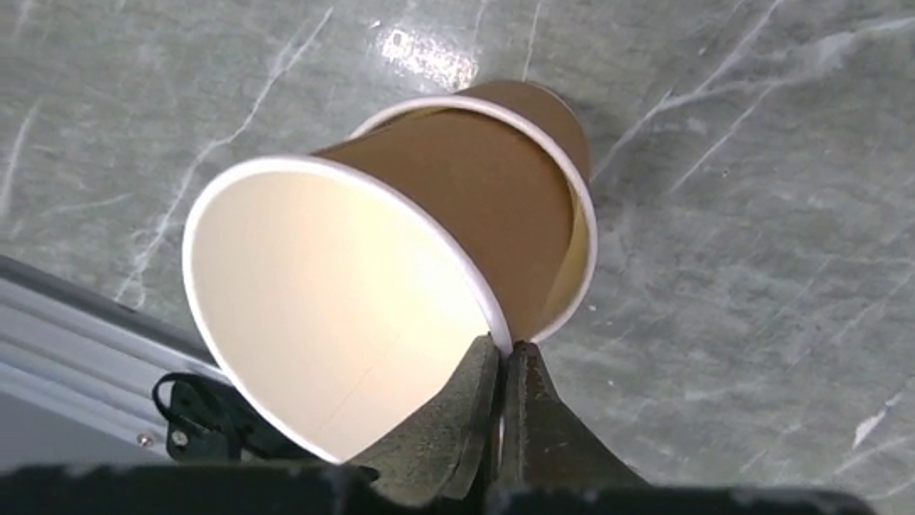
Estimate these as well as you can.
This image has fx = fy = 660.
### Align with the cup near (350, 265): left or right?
Left

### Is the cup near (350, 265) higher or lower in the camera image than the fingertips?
Higher

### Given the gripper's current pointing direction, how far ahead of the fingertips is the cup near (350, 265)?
41 millimetres

